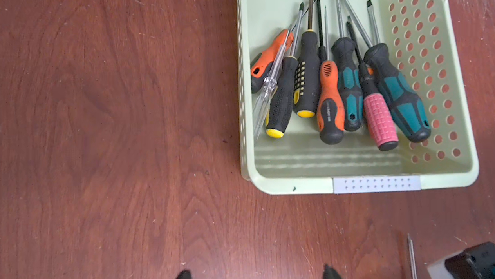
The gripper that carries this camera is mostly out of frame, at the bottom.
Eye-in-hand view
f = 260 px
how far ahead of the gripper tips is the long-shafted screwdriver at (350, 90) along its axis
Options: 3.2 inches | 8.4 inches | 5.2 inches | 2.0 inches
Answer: 8.4 inches
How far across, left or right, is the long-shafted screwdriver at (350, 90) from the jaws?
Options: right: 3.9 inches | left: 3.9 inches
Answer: right: 3.9 inches
